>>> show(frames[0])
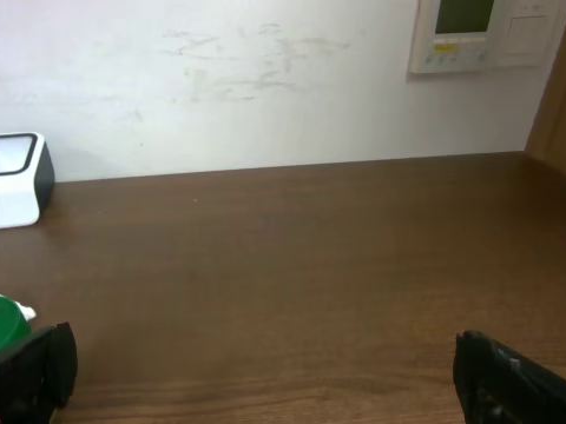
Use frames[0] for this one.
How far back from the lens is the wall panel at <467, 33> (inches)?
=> 23.8 in
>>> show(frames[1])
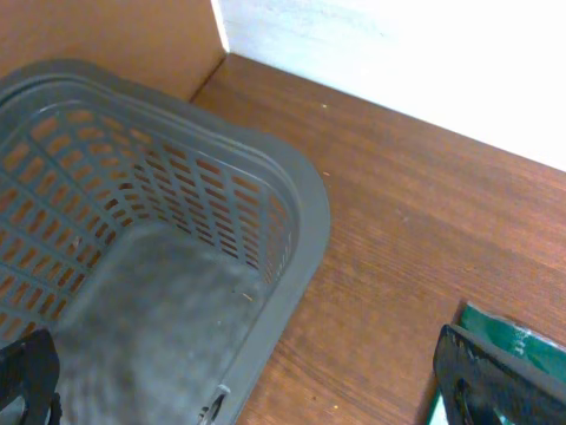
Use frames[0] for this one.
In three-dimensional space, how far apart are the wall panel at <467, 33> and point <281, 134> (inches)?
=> 12.7 in
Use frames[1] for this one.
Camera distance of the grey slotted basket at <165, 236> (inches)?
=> 20.4 in
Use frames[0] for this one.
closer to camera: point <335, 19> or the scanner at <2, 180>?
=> The scanner at <2, 180>
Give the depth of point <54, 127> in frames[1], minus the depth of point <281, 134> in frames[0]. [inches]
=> -11.5 in
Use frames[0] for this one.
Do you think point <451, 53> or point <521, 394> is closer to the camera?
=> Point <521, 394>
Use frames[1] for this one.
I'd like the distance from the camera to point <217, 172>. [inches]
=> 11.8 in
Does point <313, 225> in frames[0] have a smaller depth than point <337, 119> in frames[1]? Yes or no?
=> Yes
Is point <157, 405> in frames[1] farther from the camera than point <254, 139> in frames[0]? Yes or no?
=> No
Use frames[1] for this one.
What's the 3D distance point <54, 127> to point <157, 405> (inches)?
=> 12.6 in
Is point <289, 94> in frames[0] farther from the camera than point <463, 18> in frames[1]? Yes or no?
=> Yes
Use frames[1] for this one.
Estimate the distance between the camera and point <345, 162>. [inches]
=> 23.2 in
